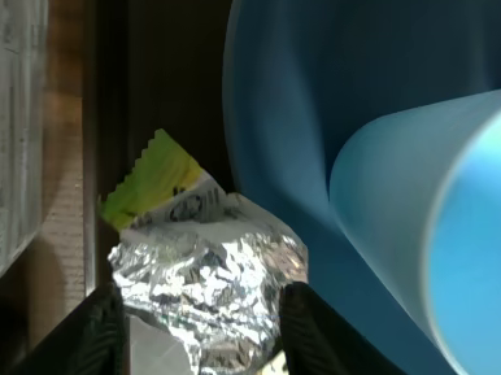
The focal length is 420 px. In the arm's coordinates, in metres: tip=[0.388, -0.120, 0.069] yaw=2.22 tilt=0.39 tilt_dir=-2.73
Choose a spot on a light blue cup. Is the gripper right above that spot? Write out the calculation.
Light blue cup: at (438, 191)
Going straight down, the gripper lands at: (199, 304)
Offset right in the image ~ 0.048 m
Offset up in the image ~ 0.027 m
Image right, in the arm's axes = (cos(yaw), sin(yaw)) = (cos(2.22), sin(2.22)) = (-0.605, 0.797)
Image up, in the arm's axes = (-sin(yaw), cos(yaw)) = (-0.797, -0.605)
Move = offset right * image right + offset up * image up = 0.048 * (-0.605, 0.797) + 0.027 * (-0.797, -0.605) = (-0.051, 0.022) m
New position = tip + move = (0.388, -0.120) + (-0.051, 0.022) = (0.337, -0.098) m
Distance to move = sqrt((-0.051)**2 + 0.022**2) = 0.056 m
Lined up (within 0.02 m)? 0.056 >= 0.02, so no
